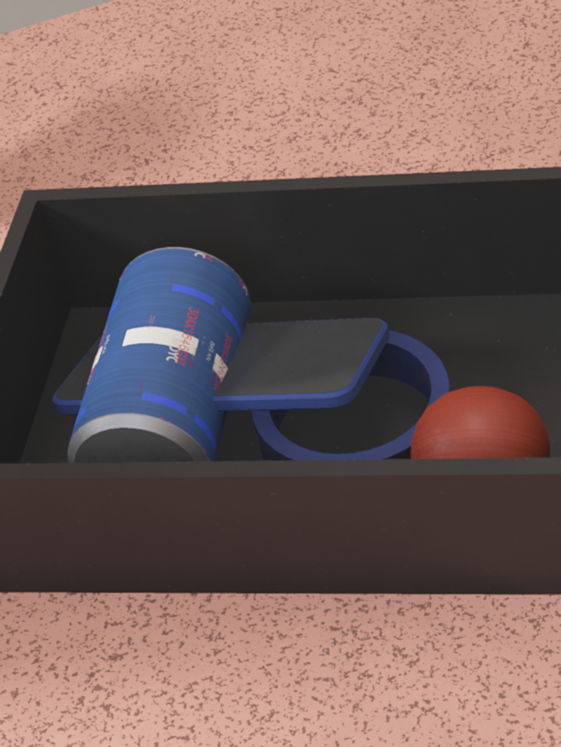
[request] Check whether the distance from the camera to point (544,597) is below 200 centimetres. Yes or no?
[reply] Yes.
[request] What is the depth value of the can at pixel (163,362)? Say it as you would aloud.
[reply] Eighty-seven centimetres.
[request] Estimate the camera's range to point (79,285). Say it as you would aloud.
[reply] One hundred centimetres.
